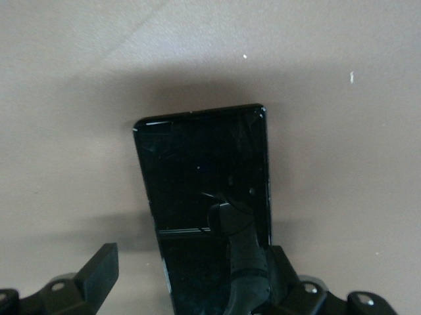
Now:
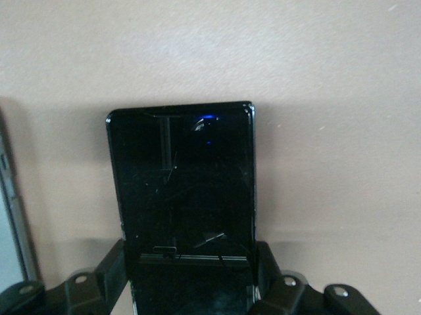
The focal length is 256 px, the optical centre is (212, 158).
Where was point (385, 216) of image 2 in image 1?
[20, 219]
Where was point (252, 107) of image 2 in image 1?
moved
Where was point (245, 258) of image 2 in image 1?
moved
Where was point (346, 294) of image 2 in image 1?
on the gripper
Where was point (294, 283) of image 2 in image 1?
on the gripper
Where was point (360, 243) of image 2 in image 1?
[12, 243]
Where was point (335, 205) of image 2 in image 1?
out of view
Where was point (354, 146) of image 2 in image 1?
out of view
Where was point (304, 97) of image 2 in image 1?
out of view
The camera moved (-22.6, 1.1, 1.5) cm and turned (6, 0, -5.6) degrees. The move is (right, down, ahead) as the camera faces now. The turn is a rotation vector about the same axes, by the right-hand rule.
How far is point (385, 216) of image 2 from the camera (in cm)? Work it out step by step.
Same point in image 1: (20, 219)
Lens distortion: small
With the camera's turn undone = (20, 219) rotated by (-6, 0, 5.6) degrees = (8, 228)
Disparity in x = 8 - 385 = -377 px
Pixels from centre = 8 - 212 = -204 px
Depth = (focal length * move right - pixels from centre * move ahead) / disparity = (256 * (-22.6) - (-204) * 1.5) / (-377) = (-5785.6 - (-306)) / (-377) = -5479.6 / (-377) = 14.5 cm
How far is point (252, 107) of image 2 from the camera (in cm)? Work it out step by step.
Same point in image 1: it moved, so can't triangulate
Estimated depth ≈ 11.6 cm
